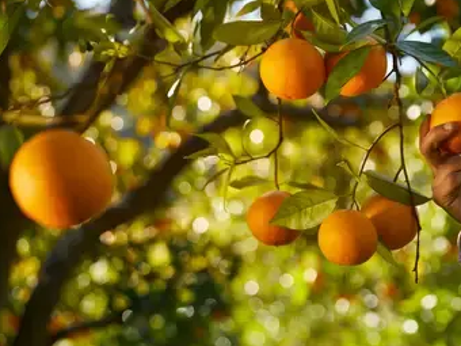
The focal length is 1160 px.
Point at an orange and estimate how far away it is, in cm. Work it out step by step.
Pixel: (60, 178)
Opposite edges: (11, 167), (111, 190)
Size in the image = √((111 - 11)² + (190 - 167)²) = 103 px
Actual size ≈ 7.8 cm
Depth = focal length × actual size / size in the image = 1160 × 7.8 / 103 = 87.8 cm
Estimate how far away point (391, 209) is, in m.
1.047
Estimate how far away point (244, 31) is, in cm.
102.0
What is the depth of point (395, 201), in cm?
103.5
